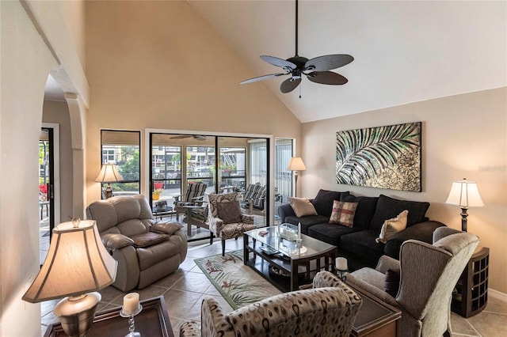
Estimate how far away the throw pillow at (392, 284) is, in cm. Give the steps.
Endpoints: (393, 269), (391, 296)
Real span ≈ 20.9 cm
Apparent span = √((393 - 391)² + (296 - 269)²) = 27 px
Focal length ≈ 250 px
Depth = focal length · real span / apparent span = 250 · 20.9 / 27 = 193.5 cm
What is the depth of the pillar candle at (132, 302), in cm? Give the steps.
Endpoints: (130, 292), (130, 315)
Real span ≈ 12.6 cm
Apparent span = 315 - 292 = 23 px
Depth = focal length · real span / apparent span = 250 · 12.6 / 23 = 137.0 cm
